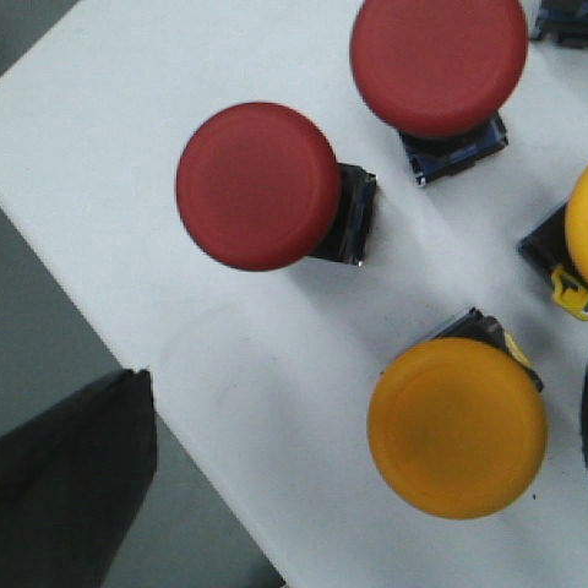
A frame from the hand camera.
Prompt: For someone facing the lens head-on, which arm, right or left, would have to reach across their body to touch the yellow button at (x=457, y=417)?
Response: right

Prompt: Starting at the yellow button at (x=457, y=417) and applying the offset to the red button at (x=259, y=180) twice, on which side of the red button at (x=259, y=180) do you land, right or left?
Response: left

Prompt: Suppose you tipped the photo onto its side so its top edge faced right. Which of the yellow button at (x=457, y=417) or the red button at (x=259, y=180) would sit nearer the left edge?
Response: the yellow button

